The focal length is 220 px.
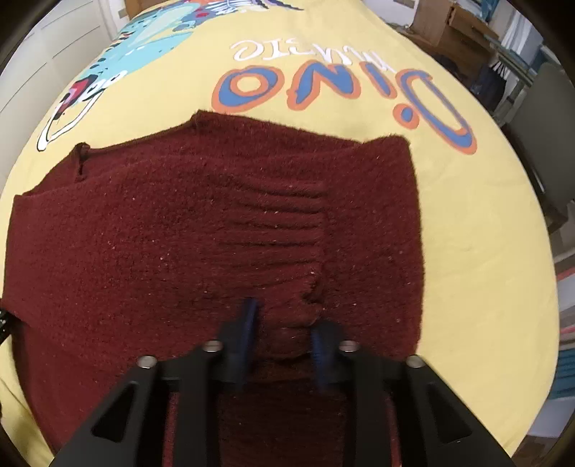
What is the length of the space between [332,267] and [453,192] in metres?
0.15

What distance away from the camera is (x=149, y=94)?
0.21 m

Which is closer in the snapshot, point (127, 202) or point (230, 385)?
point (230, 385)

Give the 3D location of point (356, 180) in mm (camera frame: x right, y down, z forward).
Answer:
(48, -43, 137)

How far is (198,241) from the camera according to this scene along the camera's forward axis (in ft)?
0.40

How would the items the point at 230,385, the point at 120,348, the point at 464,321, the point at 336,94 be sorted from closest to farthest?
the point at 230,385 → the point at 120,348 → the point at 464,321 → the point at 336,94

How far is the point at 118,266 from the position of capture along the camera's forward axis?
120 millimetres

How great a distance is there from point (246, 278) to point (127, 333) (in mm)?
90

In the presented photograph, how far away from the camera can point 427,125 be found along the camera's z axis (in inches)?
7.46

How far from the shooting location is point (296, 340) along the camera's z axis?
106 millimetres

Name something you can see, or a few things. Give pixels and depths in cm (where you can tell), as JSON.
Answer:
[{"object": "sweater", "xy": [179, 223], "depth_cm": 12.6}, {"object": "grey chair", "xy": [546, 119]}]

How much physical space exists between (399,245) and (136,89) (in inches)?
16.09

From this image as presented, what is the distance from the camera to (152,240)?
0.403 feet

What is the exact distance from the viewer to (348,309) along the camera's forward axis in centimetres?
11.9

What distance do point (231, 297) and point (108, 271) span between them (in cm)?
9.5

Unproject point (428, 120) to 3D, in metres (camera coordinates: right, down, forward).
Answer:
(0.176, -0.152, 0.194)

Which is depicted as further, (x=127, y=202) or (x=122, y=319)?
(x=127, y=202)

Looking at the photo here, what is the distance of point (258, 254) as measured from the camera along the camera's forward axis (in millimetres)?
122
